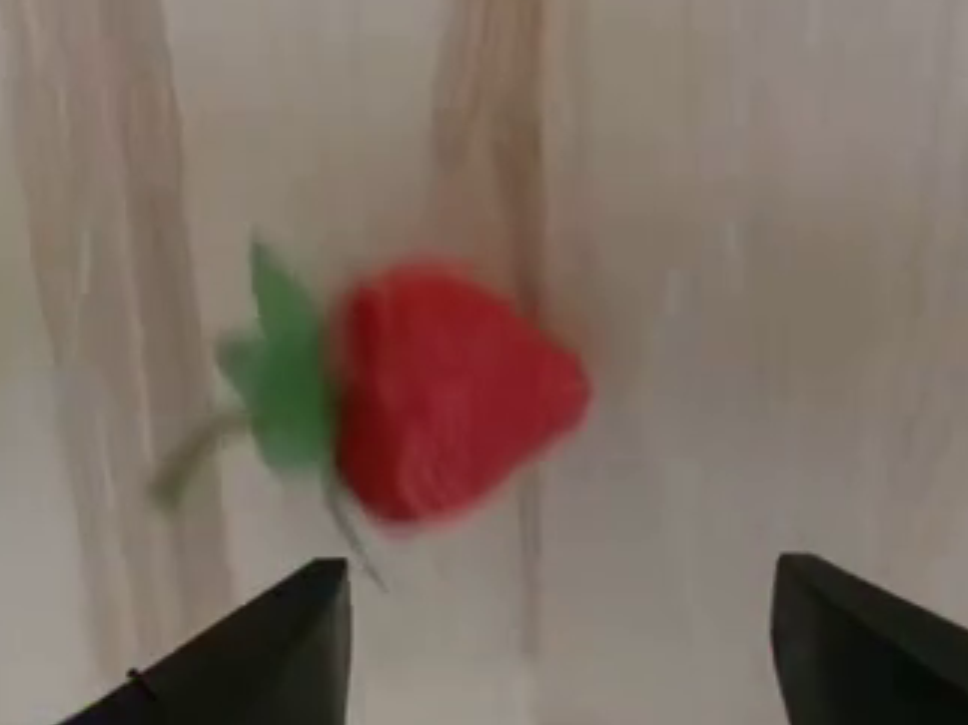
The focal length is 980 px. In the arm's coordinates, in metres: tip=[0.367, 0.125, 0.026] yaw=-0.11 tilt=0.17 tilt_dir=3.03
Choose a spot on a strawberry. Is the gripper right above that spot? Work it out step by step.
Strawberry: pixel (433, 396)
Going straight down, the gripper lands at: (576, 487)
Offset right in the picture ≈ -0.016 m
Offset up in the picture ≈ 0.020 m
Picture right, in the arm's axes = (cos(yaw), sin(yaw)) = (cos(-0.11), sin(-0.11)) = (0.994, -0.110)
Picture up, in the arm's axes = (-sin(yaw), cos(yaw)) = (0.110, 0.994)
Move = offset right × picture right + offset up × picture up = -0.016 × (0.994, -0.110) + 0.020 × (0.110, 0.994) = (-0.014, 0.022) m
Target = tip + move = (0.367, 0.125) + (-0.014, 0.022) = (0.353, 0.147) m
Distance to move = √((-0.014)² + 0.022²) = 0.026 m
Lined up (within 0.02 m)? 0.026 ≥ 0.02, so no
